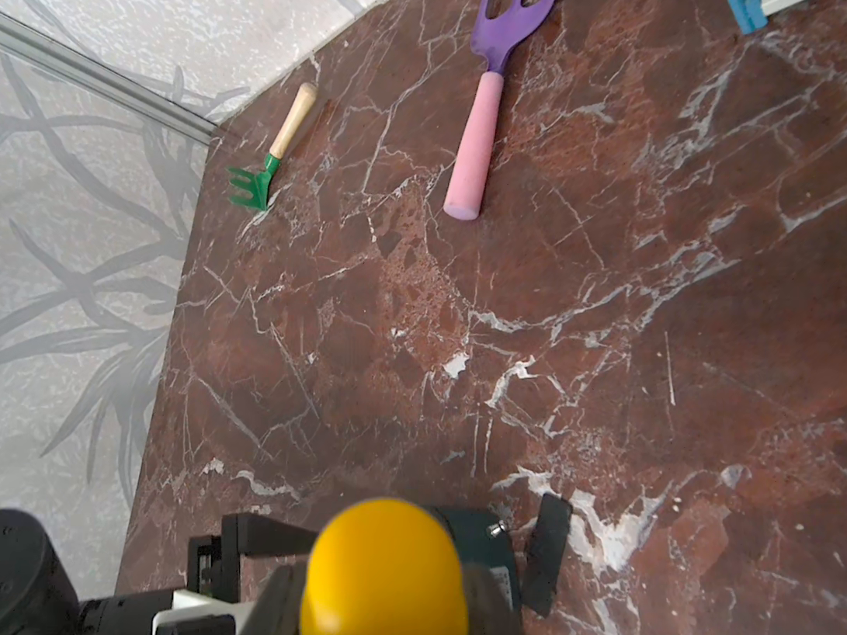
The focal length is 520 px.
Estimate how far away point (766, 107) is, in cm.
26.0
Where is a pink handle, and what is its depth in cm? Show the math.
Location: (473, 156)
Endpoints: (459, 219), (495, 71)
Size in pixels = sqrt((495 - 459)^2 + (219 - 71)^2) = 152 px
True size ≈ 10.7 cm
Depth = focal length * true size / size in pixels = 520 * 10.7 / 152 = 36.6 cm
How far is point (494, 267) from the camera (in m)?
0.36
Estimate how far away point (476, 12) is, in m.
0.44
